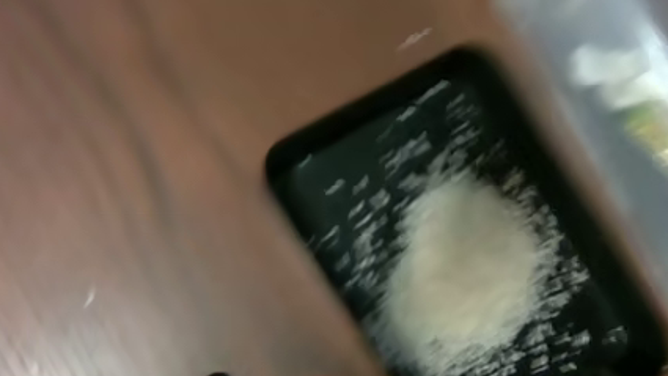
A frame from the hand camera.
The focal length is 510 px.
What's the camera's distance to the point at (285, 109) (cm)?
That's 36.1 cm.

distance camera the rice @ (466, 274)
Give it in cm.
35.1 cm.

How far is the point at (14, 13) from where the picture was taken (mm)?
349 mm or so.

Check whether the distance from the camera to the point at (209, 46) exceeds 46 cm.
No.

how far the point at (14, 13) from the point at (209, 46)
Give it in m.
Best guess: 0.114 m.

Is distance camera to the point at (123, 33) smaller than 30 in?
Yes.

